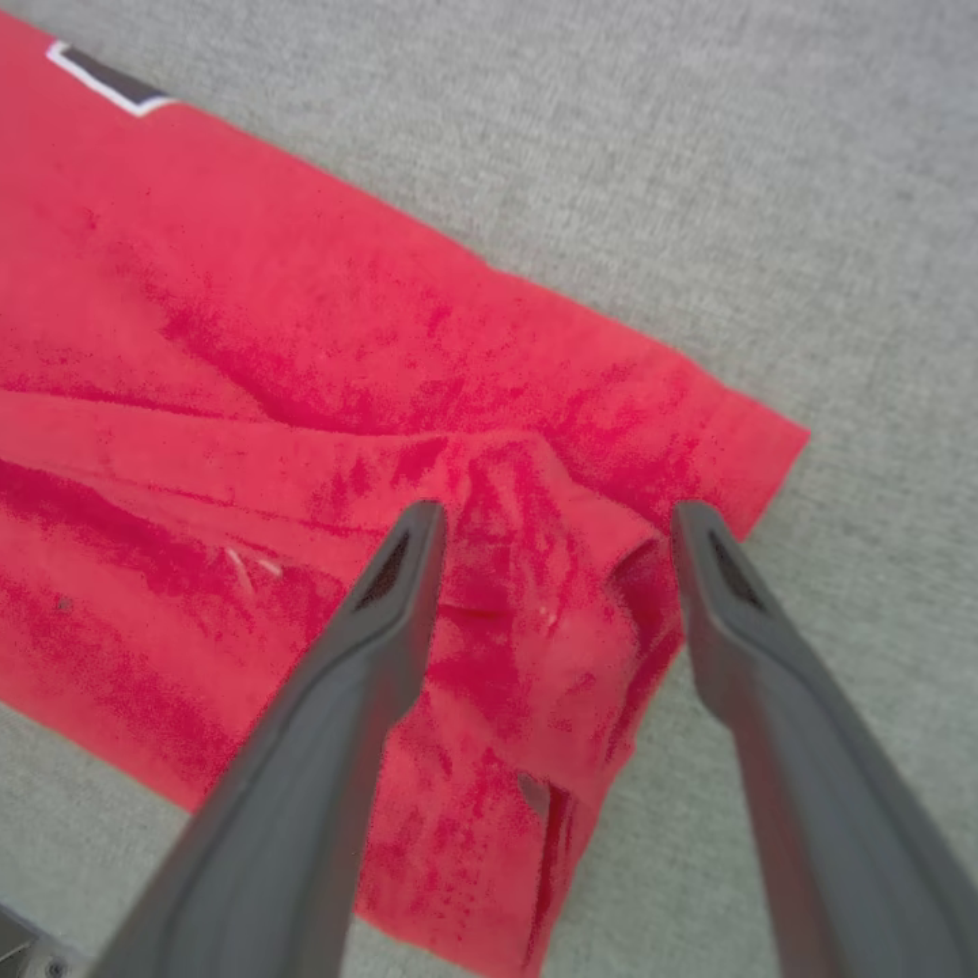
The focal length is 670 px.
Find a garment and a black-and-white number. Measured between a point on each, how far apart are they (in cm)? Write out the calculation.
Garment: at (21, 340), depth ≈ 14.4 cm
Black-and-white number: at (101, 75), depth ≈ 14.8 cm
Gap in the image plane ≈ 6.3 cm
Depth gap = 14.8 - 14.4 = 0.4 cm
Total distance = √(gap in the image plane² + depth gap²) = √(6.3² + 0.4²) = 6.3 cm
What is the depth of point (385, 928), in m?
0.13
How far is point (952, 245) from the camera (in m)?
0.14
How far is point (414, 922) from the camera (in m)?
0.13
